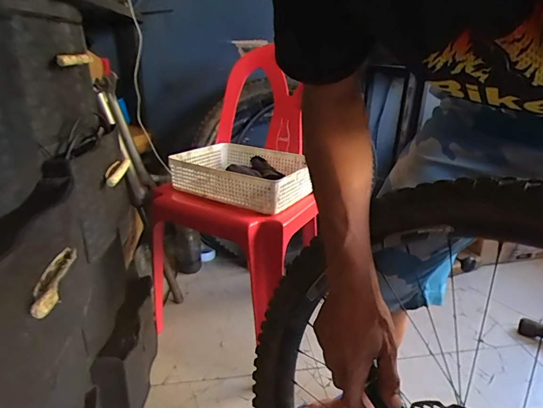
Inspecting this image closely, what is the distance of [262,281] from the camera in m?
0.842

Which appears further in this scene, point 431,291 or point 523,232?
point 431,291

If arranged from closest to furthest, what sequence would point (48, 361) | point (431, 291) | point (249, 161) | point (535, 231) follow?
point (535, 231)
point (48, 361)
point (431, 291)
point (249, 161)

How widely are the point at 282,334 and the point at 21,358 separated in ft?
1.168

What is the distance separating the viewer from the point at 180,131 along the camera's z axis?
1475 mm

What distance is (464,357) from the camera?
1.027m

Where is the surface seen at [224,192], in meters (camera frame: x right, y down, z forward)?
(-0.109, -0.027, 0.874)

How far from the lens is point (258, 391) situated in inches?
24.83

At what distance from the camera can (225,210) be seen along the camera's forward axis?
839mm

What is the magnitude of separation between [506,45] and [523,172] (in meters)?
0.246

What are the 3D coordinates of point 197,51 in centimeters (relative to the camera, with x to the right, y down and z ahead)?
(-29.0, -60.0, 147.2)

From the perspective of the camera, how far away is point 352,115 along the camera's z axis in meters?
0.437

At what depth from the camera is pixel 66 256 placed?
44.7 centimetres

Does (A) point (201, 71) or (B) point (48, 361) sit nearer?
(B) point (48, 361)

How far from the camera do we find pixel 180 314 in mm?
1156

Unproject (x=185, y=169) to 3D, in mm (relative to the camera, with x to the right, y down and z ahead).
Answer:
(-217, -87, 944)

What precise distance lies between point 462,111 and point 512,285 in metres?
1.230

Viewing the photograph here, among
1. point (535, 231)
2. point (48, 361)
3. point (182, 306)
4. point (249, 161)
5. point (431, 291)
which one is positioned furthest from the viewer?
point (182, 306)

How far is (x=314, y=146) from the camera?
449 millimetres

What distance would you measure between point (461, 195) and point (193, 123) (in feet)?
4.281

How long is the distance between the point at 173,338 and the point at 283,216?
1.664ft

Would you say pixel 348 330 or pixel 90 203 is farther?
pixel 90 203

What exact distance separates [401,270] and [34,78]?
572mm
